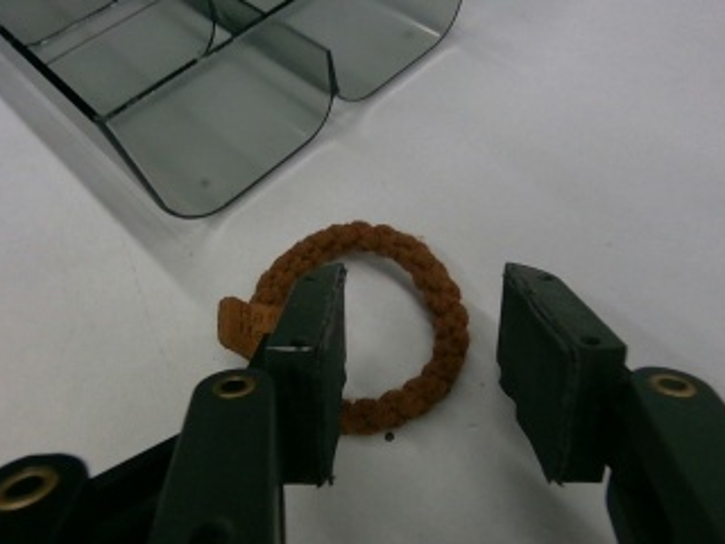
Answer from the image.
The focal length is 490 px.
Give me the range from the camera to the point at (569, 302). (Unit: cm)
7.9
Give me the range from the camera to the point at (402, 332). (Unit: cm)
11.8
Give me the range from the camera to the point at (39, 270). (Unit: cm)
13.9
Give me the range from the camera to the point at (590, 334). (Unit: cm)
7.0
